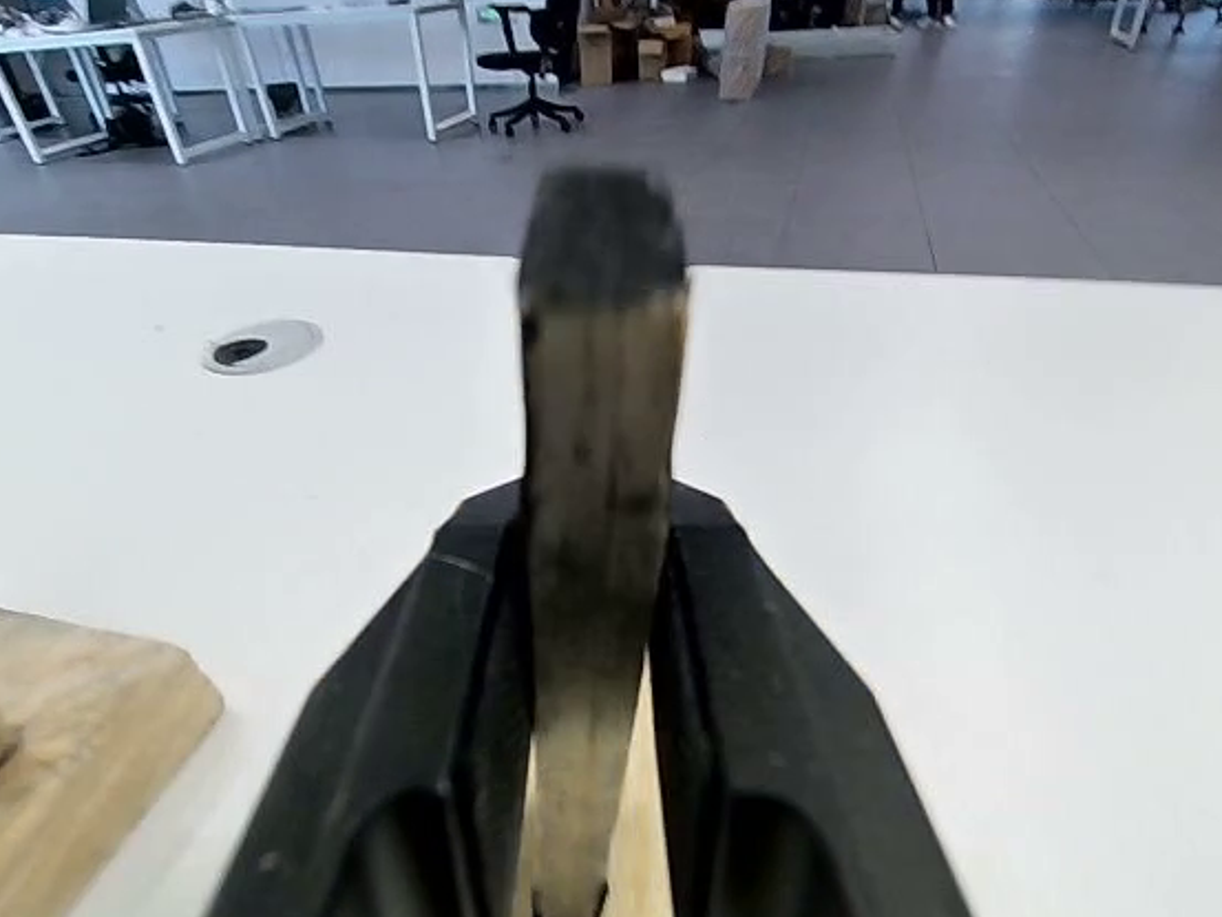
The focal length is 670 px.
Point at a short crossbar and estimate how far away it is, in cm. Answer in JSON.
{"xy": [597, 546], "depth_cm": 6.6}
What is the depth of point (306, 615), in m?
0.198
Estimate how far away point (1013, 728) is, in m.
0.162
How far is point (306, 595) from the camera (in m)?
0.203
